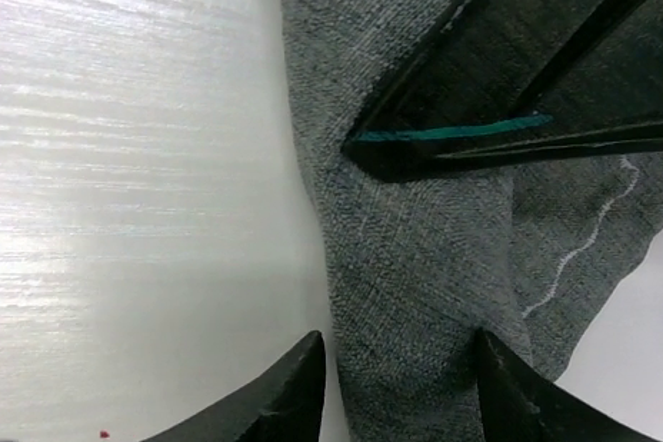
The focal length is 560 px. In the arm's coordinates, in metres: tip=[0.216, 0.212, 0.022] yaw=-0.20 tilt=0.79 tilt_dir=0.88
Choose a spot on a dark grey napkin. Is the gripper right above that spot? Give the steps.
Dark grey napkin: pixel (552, 266)
Going straight down, the gripper lands at: (397, 342)
Offset right in the image ≈ 0.059 m
Offset up in the image ≈ 0.014 m
Image right, in the arm's axes = (cos(yaw), sin(yaw)) = (cos(-0.20), sin(-0.20)) = (0.980, -0.199)
Image up, in the arm's axes = (-sin(yaw), cos(yaw)) = (0.199, 0.980)
Move = offset right × image right + offset up × image up = 0.059 × (0.980, -0.199) + 0.014 × (0.199, 0.980) = (0.061, 0.002) m
New position = tip + move = (0.216, 0.212) + (0.061, 0.002) = (0.277, 0.214) m
Distance to move = √(0.061² + 0.002²) = 0.061 m
Lined up (within 0.02 m)? 0.061 ≥ 0.02, so no
